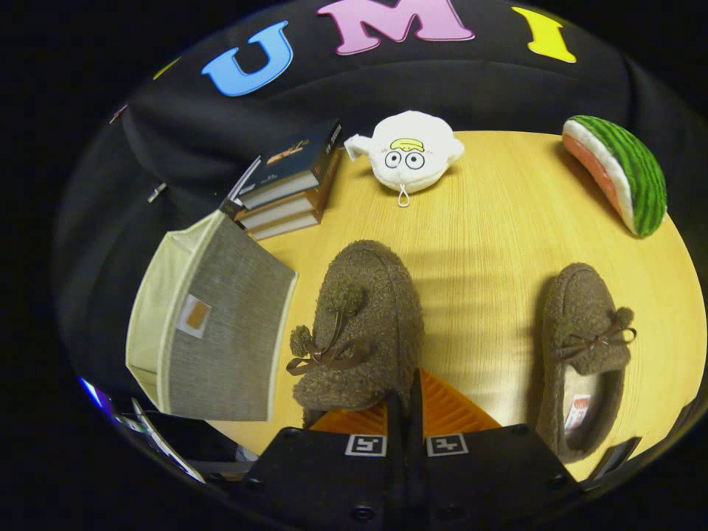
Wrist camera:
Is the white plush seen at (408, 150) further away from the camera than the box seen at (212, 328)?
yes
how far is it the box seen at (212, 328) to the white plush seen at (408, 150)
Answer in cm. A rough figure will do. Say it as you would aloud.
thirty-eight centimetres
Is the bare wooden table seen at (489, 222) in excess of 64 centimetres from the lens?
no
